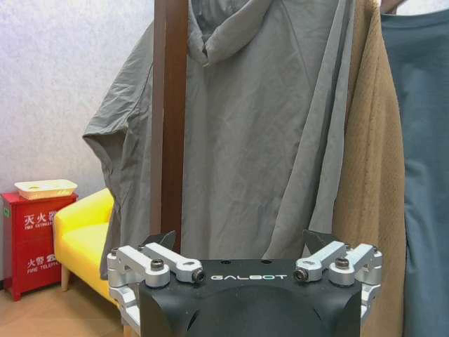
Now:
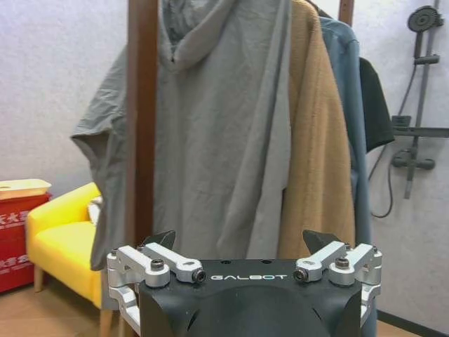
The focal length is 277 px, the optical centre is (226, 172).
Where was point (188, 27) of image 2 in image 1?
[223, 12]
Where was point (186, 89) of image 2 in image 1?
[219, 85]
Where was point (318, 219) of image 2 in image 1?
[374, 238]
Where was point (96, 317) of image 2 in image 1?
[118, 320]
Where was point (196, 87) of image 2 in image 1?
[230, 83]
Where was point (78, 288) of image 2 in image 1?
[101, 290]
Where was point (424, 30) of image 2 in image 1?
out of view
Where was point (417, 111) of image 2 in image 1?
out of view
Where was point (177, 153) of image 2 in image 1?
[207, 157]
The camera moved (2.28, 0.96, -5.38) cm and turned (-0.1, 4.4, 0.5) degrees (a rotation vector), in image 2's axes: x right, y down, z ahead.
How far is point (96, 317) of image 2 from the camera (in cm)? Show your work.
In image 1: (118, 320)
Lens distortion: small
Corrected for the turn = (118, 320) rotated by (0.1, -4.4, -0.5) degrees = (94, 325)
Shift in y = 325 − 317 = 8 px, too small to triangulate
Depth by eye ≈ 132.2 cm
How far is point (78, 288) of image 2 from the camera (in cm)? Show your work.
In image 1: (101, 290)
Lens distortion: small
Corrected for the turn = (101, 290) rotated by (0.1, -4.4, -0.5) degrees = (76, 295)
Shift in y = 295 − 288 = 7 px, too small to triangulate
Depth by eye ≈ 125.4 cm
